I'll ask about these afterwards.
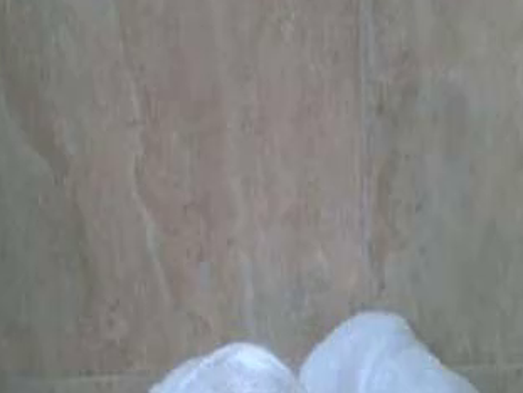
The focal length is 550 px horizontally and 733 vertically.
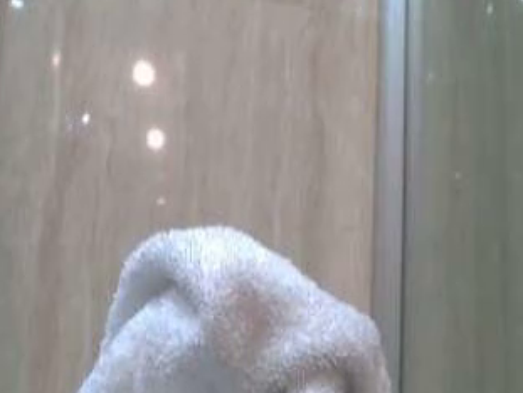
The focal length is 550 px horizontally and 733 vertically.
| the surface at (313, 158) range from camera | 0.72 m |
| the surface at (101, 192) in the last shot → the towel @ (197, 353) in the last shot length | 0.52 m |
